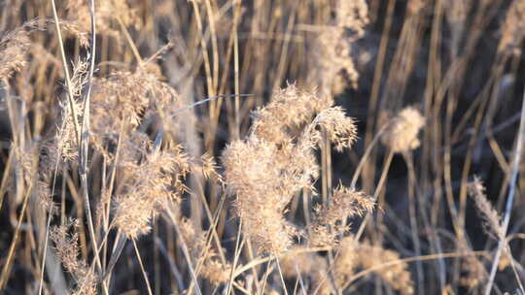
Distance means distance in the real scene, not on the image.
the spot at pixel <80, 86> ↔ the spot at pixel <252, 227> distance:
28 cm.
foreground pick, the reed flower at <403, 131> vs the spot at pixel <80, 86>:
The spot at pixel <80, 86>.
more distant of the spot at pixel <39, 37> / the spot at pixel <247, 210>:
The spot at pixel <39, 37>.
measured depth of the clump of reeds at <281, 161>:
114 cm.
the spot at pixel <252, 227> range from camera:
109 cm.
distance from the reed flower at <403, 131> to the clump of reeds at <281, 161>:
51 cm.
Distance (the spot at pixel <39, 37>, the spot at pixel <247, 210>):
91 cm.
